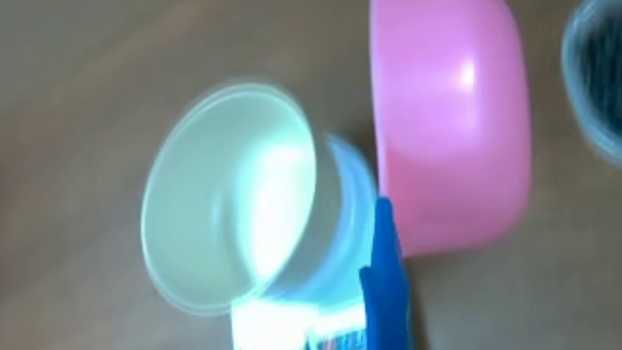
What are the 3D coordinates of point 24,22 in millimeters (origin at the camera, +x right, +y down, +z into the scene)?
(-320, -173, 764)

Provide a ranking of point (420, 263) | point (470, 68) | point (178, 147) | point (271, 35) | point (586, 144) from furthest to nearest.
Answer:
1. point (271, 35)
2. point (178, 147)
3. point (420, 263)
4. point (586, 144)
5. point (470, 68)

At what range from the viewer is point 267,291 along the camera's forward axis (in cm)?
42.6

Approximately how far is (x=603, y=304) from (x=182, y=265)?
0.309 metres

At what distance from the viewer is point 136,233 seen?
678 mm

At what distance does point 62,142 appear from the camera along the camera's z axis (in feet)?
2.658

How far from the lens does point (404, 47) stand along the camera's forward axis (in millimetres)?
134

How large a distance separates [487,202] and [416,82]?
0.030 metres

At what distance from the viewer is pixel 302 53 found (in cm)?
60.6

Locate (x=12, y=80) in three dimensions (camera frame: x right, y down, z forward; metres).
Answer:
(-0.372, -0.119, 0.854)

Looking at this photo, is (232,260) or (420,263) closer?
(420,263)

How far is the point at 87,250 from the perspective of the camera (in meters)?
0.719

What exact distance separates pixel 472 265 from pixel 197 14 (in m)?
0.440

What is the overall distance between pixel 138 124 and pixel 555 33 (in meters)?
0.466

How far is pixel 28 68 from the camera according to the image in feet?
2.750

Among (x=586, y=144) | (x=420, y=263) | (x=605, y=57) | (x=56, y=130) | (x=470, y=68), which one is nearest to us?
(x=470, y=68)

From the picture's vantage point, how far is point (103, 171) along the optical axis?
0.744m

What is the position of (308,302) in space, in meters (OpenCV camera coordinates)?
(-0.001, 0.099, 0.489)

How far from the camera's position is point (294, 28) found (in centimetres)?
62.3

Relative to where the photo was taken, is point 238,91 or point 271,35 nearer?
point 238,91

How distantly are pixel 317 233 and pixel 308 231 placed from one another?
17 millimetres

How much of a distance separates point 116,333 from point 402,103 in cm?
58.8
